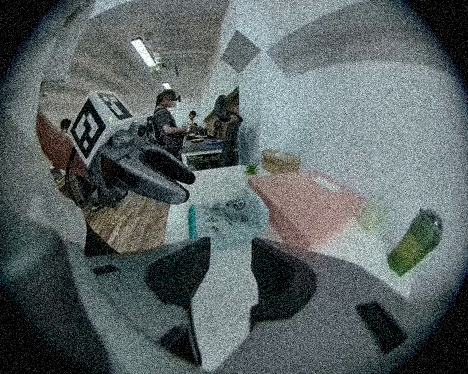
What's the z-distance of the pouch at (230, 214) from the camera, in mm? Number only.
250
